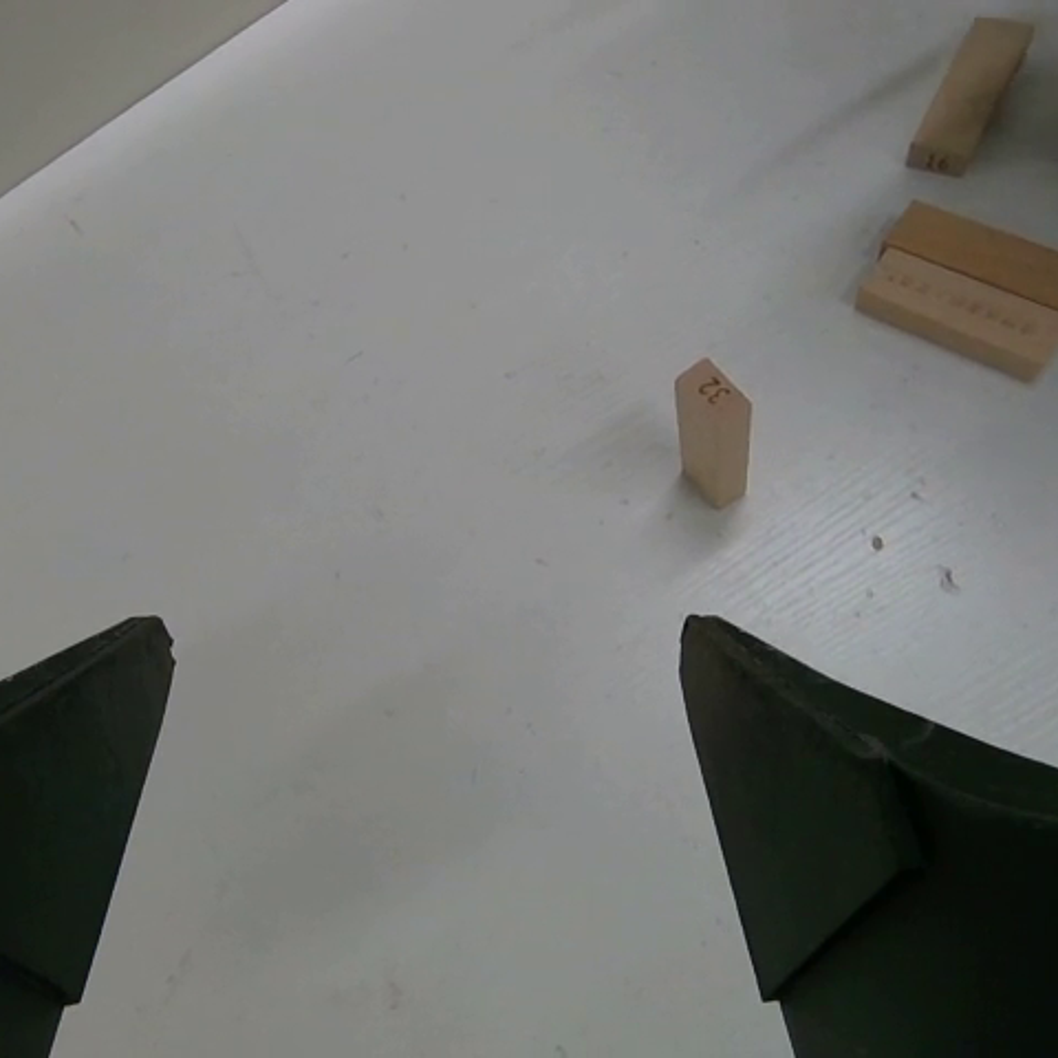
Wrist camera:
[request] What's the actual width across the plank near (953, 309)?
[reply] Edge to edge, the plank near (953, 309) spans 0.029 m.
[request] The plank near (953, 309) — how long is it?
[reply] Physically, the plank near (953, 309) is about 0.074 m in length.
[request] Measure the straight-line distance from the plank near (953, 309) to the light tan wood block near (981, 71).
[reply] Taking depth into account, the plank near (953, 309) and the light tan wood block near (981, 71) are 0.123 m apart.
